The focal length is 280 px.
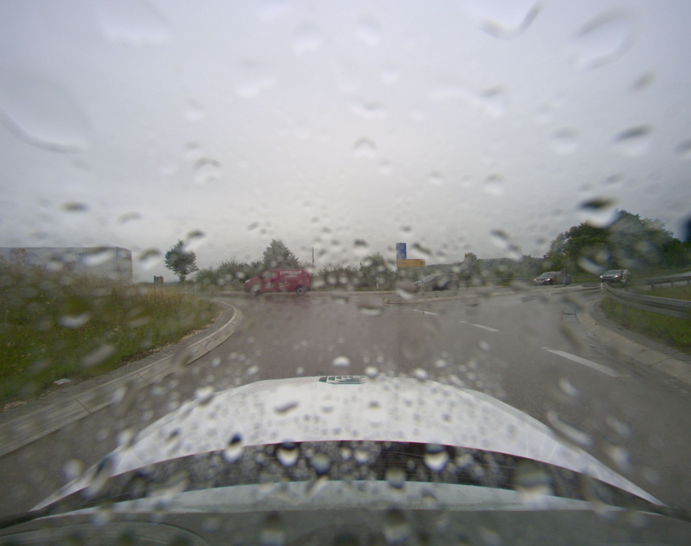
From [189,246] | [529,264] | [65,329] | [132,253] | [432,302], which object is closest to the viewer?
[65,329]

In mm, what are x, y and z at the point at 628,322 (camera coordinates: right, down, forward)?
(6694, 1159, 6904)

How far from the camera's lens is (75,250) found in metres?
18.5

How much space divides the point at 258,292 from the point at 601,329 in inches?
703

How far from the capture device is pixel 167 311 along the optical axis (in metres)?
7.97

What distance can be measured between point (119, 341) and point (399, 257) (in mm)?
13158

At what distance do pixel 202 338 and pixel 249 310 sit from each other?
19.0 ft

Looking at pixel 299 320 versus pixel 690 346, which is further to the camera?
pixel 299 320

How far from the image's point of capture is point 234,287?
27287 mm

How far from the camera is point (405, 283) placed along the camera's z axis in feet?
107

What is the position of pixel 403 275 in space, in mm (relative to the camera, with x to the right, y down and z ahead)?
(6846, 333, 34049)

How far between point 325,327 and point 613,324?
715 centimetres

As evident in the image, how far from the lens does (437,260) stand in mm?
15894

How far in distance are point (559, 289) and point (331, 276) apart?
20082 millimetres

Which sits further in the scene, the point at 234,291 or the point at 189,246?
the point at 189,246

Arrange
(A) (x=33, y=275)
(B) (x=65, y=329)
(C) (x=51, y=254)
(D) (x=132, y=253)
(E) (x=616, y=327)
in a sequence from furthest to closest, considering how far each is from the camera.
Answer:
1. (D) (x=132, y=253)
2. (C) (x=51, y=254)
3. (A) (x=33, y=275)
4. (E) (x=616, y=327)
5. (B) (x=65, y=329)

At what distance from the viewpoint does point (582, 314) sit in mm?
9175

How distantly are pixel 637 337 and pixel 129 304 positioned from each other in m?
11.9

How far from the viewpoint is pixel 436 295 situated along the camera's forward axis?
15.1 meters

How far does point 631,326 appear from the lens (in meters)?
6.57

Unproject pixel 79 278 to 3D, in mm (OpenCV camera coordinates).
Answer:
(-9077, 186, 9363)

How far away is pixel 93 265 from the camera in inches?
739
